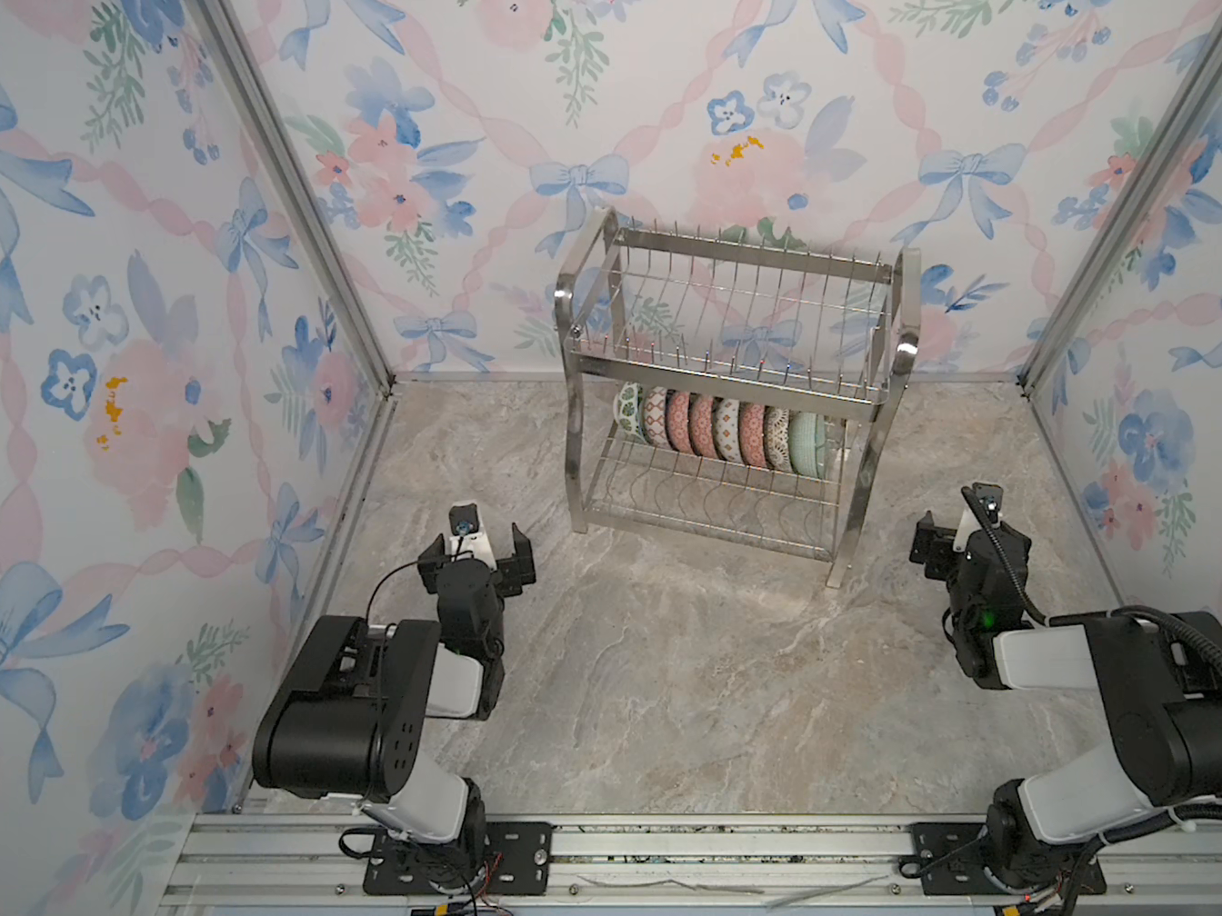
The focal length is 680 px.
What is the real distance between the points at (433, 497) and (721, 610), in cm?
48.5
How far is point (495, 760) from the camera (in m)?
0.824
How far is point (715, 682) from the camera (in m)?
0.885
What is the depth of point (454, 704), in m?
0.673
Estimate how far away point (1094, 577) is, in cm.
100.1
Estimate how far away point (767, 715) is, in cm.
86.1
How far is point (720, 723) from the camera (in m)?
0.853
